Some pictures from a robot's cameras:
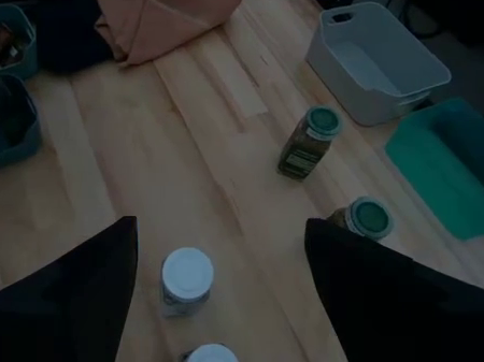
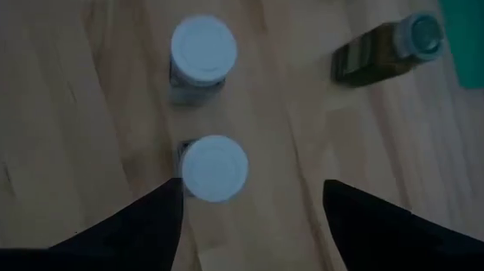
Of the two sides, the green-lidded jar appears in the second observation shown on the right.
